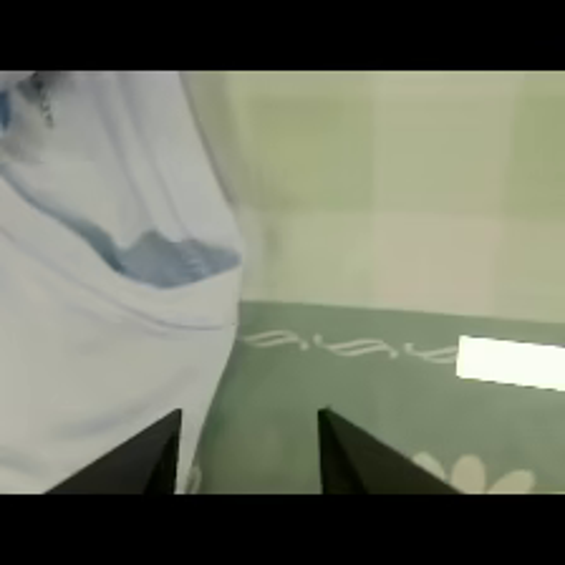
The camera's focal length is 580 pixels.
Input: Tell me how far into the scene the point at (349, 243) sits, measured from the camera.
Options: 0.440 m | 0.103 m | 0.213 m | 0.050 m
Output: 0.213 m
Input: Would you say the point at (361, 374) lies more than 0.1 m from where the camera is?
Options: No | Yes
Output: Yes
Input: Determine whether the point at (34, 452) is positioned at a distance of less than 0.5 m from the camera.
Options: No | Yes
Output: Yes
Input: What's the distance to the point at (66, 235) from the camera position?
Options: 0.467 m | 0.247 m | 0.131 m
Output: 0.247 m
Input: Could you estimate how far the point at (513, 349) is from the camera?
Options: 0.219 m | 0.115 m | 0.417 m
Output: 0.219 m
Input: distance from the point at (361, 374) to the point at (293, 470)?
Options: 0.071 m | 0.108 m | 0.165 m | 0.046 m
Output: 0.071 m
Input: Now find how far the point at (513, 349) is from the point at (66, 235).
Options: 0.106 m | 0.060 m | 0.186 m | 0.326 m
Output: 0.186 m
